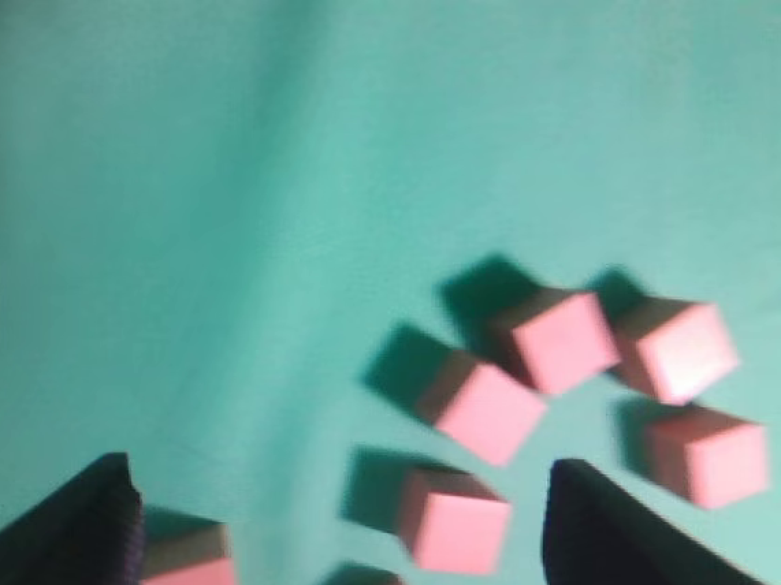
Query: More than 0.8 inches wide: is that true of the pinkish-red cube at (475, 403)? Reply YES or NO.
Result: YES.
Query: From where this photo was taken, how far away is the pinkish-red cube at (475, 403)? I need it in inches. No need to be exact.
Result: ~10 inches.
